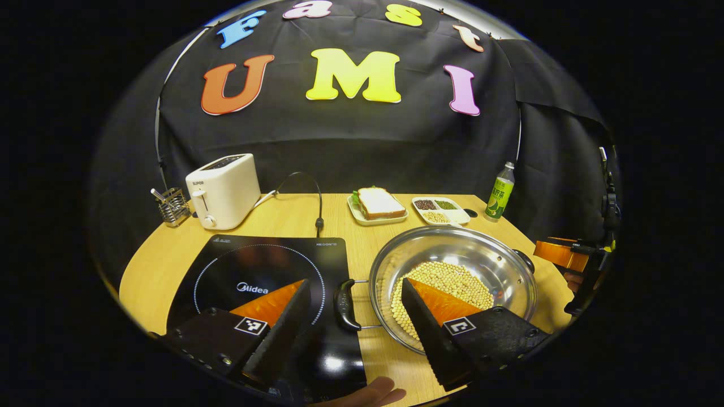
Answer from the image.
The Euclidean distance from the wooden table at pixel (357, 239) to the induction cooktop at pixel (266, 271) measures 202 mm.
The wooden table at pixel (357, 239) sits 374 mm from the camera.
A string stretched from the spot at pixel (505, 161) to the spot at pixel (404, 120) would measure 532 mm.
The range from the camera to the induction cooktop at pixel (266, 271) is 224 mm.
